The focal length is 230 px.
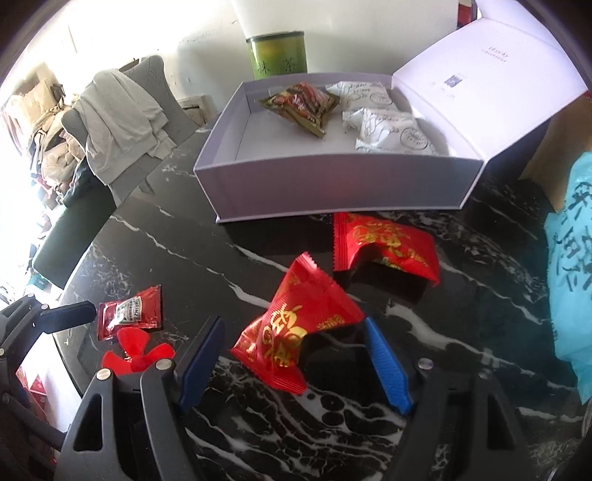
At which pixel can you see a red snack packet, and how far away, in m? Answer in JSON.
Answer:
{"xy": [296, 333], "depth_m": 0.101}

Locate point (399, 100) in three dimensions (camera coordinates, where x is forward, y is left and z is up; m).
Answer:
(0.235, -0.145, 0.215)

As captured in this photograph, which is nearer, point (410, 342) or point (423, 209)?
point (410, 342)

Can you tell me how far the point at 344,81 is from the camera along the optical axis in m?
0.247

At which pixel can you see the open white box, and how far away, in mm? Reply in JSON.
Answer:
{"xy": [333, 185], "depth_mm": 154}

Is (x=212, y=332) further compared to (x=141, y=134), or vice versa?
(x=141, y=134)

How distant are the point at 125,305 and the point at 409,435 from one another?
203 millimetres

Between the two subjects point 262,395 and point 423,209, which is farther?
point 423,209

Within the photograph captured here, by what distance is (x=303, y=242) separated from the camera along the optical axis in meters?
0.169

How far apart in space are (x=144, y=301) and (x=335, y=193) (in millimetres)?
171

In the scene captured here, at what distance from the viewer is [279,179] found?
14.9 centimetres

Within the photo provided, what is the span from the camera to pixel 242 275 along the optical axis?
0.161 metres

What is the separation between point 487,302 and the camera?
0.124 m

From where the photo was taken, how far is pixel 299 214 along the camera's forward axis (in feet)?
0.592

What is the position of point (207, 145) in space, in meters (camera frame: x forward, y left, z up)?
(0.157, 0.069, 0.088)

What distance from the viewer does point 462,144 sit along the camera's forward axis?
0.140 metres

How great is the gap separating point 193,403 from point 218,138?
200 millimetres

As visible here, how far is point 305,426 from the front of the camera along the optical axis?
4.14 inches

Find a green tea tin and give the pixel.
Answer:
(278, 52)

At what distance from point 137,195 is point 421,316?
0.331 metres
